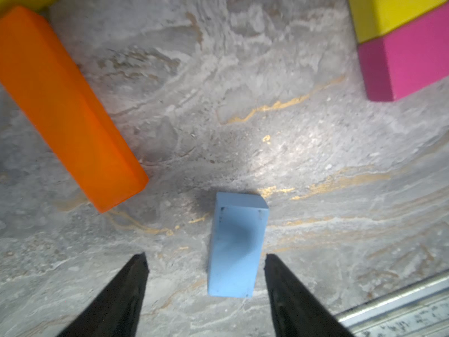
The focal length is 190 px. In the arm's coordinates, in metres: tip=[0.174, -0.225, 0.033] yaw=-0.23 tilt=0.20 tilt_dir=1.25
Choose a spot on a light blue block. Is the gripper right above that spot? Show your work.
Light blue block: pixel (240, 215)
Where the gripper would land: (205, 232)
Error right in the image ≈ 0.019 m
Error up in the image ≈ 0.021 m
Image right, in the arm's axes = (cos(yaw), sin(yaw)) = (cos(-0.23), sin(-0.23)) = (0.974, -0.228)
Image up, in the arm's axes = (-sin(yaw), cos(yaw)) = (0.228, 0.974)
Move = error right × image right + error up × image up = 0.019 × (0.974, -0.228) + 0.021 × (0.228, 0.974) = (0.023, 0.016) m
New position = tip + move = (0.174, -0.225) + (0.023, 0.016) = (0.197, -0.209) m
Distance to move = √(0.023² + 0.016²) = 0.028 m
Lined up (within 0.02 m)? 0.028 ≥ 0.02, so no
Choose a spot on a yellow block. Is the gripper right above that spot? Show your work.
Yellow block: pixel (377, 15)
Where the gripper would land: (205, 232)
Error right in the image ≈ 0.071 m
Error up in the image ≈ 0.106 m
Image right, in the arm's axes = (cos(yaw), sin(yaw)) = (cos(-0.23), sin(-0.23)) = (0.974, -0.228)
Image up, in the arm's axes = (-sin(yaw), cos(yaw)) = (0.228, 0.974)
Move = error right × image right + error up × image up = 0.071 × (0.974, -0.228) + 0.106 × (0.228, 0.974) = (0.093, 0.087) m
New position = tip + move = (0.174, -0.225) + (0.093, 0.087) = (0.267, -0.138) m
Distance to move = √(0.093² + 0.087²) = 0.127 m
Lined up (within 0.02 m)? 0.127 ≥ 0.02, so no
